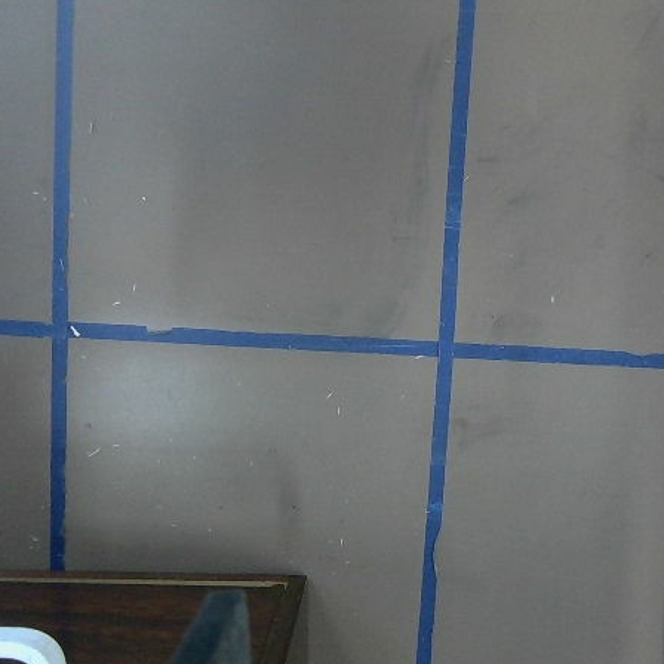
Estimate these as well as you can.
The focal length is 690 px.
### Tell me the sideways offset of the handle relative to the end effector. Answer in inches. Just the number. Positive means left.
6.2

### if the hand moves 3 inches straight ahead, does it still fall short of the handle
yes

